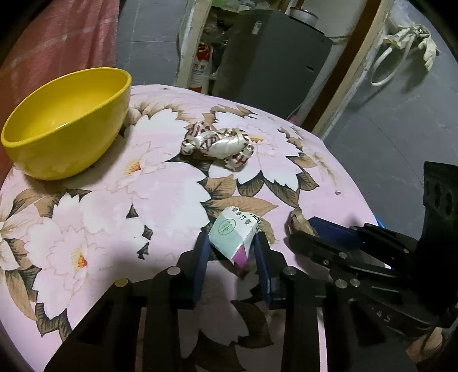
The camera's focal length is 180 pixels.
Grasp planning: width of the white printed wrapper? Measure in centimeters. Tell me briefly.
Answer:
About 2.9 centimeters.
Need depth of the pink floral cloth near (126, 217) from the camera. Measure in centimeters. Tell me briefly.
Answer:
11.1 centimeters from the camera.
